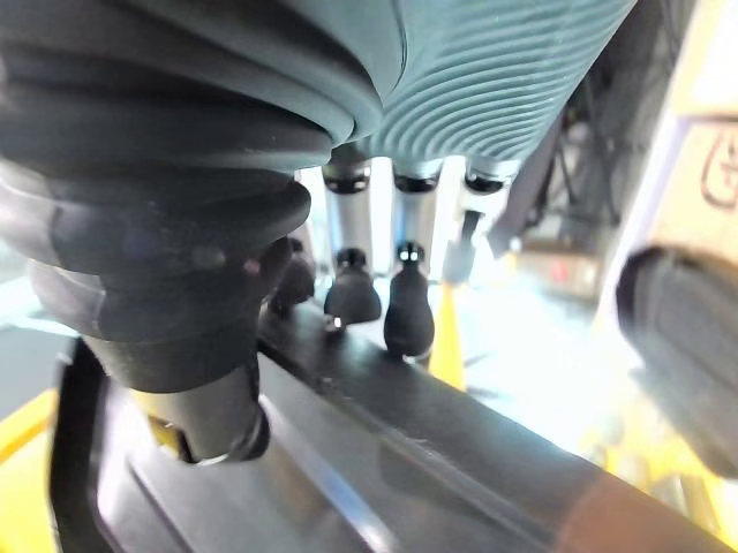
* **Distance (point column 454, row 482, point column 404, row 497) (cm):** 1.3
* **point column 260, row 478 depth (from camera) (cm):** 10.6
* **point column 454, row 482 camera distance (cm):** 7.8
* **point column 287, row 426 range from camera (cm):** 10.2
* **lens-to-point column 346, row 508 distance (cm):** 9.1
